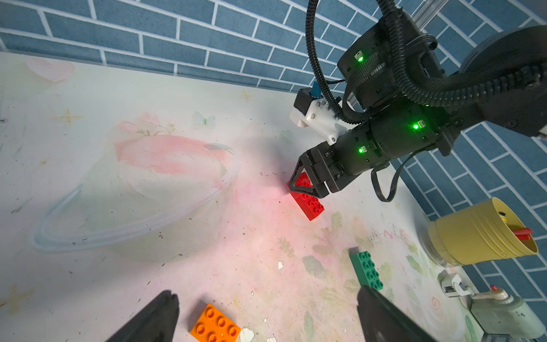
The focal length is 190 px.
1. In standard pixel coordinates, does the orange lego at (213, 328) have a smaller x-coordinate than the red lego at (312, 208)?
yes
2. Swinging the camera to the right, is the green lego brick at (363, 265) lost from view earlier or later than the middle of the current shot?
later
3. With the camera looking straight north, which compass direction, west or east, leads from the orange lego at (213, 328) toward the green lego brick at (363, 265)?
east
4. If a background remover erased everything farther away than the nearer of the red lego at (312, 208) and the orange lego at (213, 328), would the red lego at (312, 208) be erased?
yes
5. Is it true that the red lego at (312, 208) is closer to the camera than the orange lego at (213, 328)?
no
